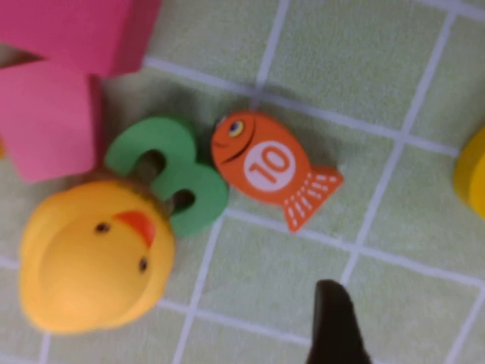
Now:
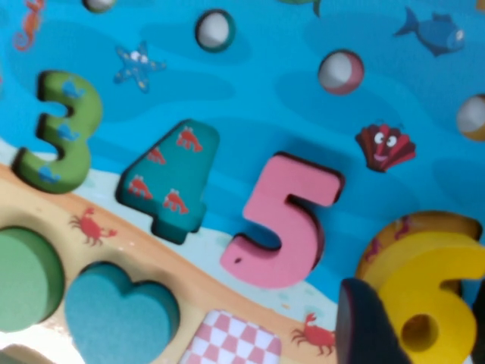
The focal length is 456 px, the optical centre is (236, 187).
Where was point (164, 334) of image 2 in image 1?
out of view
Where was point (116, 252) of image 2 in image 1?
out of view
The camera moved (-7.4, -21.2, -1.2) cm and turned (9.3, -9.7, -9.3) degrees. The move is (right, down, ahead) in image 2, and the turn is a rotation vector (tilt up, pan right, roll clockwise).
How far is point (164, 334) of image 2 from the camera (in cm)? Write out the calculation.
Same point in image 1: out of view, so can't triangulate
Depth by eye ≈ 14.7 cm
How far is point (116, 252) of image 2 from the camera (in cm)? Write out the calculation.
Same point in image 1: out of view, so can't triangulate
Depth by eye ≈ 15.5 cm
